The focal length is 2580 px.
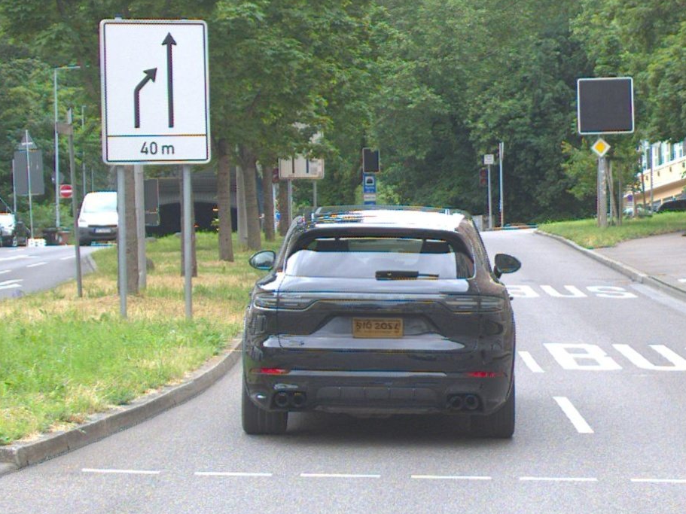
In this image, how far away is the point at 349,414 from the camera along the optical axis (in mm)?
17566

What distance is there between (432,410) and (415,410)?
0.13 metres

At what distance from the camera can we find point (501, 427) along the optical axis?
18049 mm

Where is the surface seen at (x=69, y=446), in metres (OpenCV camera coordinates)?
(-1.81, 1.25, 17.12)

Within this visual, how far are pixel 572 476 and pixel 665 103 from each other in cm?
6045

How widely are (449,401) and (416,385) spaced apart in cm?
25

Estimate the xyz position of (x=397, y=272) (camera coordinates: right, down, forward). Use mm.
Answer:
(370, 108, 17542)

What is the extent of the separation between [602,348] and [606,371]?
3.42 meters

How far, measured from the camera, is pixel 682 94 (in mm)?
71162

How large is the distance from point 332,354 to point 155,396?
2888mm

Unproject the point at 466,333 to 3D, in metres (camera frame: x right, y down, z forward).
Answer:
(0.84, 0.51, 17.45)

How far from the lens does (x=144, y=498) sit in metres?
15.0

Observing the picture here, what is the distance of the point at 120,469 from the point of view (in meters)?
16.3

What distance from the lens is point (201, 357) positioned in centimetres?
2322

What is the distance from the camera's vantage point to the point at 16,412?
17.7 metres

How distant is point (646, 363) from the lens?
87.2 ft

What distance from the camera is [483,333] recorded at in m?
17.4
